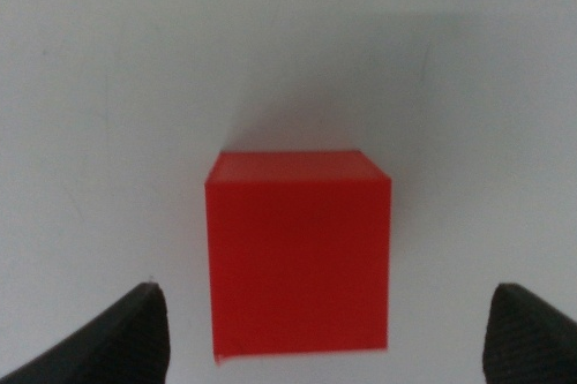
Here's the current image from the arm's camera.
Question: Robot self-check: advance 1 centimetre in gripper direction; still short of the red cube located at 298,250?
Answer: Yep

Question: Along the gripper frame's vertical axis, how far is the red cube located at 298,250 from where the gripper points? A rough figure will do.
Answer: Up: 1 centimetre

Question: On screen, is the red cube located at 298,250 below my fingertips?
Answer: Nope

